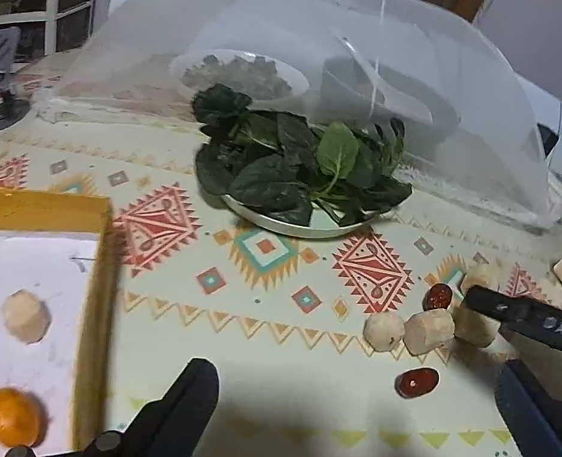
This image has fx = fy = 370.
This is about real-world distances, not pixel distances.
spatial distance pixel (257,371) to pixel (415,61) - 40.9 cm
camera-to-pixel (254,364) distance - 21.6 cm
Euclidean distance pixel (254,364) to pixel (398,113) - 28.1 cm
